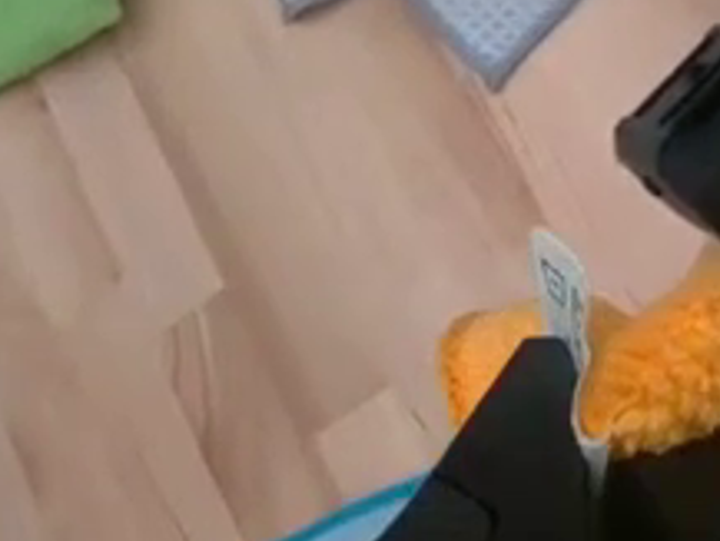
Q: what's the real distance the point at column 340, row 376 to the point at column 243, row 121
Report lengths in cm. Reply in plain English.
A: The point at column 243, row 121 lies at a distance from the point at column 340, row 376 of about 12.5 centimeters.
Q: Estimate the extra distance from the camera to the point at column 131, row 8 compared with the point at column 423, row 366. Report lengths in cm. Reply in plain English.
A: Measured from the camera, the point at column 131, row 8 sits behind the point at column 423, row 366 by 8.5 centimeters.
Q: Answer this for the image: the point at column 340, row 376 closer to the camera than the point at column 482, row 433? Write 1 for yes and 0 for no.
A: 0
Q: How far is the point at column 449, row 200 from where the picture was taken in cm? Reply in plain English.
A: Looking through the camera, the point at column 449, row 200 is about 44.0 centimeters away.
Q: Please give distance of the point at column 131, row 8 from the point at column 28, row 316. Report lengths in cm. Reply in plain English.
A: distance from the point at column 131, row 8 to the point at column 28, row 316 is roughly 15.6 centimeters
